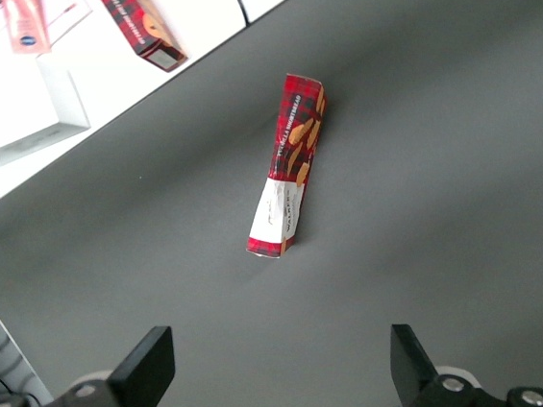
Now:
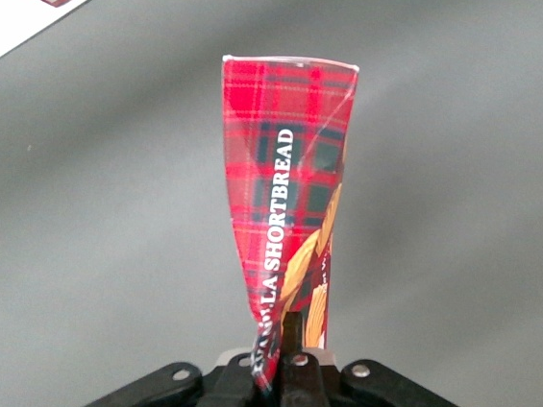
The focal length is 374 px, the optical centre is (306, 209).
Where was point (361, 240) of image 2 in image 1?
[409, 253]
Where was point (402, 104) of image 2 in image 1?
[441, 133]
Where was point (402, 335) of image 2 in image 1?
[450, 344]
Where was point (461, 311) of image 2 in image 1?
[508, 323]
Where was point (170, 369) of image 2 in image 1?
on the gripper
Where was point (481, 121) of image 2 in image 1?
[514, 146]
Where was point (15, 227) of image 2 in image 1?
[125, 240]
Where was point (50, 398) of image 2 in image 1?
hidden
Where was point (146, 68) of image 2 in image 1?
[231, 113]
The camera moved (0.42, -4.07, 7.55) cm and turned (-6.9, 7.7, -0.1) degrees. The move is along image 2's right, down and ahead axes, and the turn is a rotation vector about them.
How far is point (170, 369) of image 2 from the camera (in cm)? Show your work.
Same point in image 1: it moves with the camera, so can't triangulate
Depth by eye ~ 10.9 cm
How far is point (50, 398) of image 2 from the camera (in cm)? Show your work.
Same point in image 1: hidden, so can't triangulate
Depth by eye ~ 49.6 cm
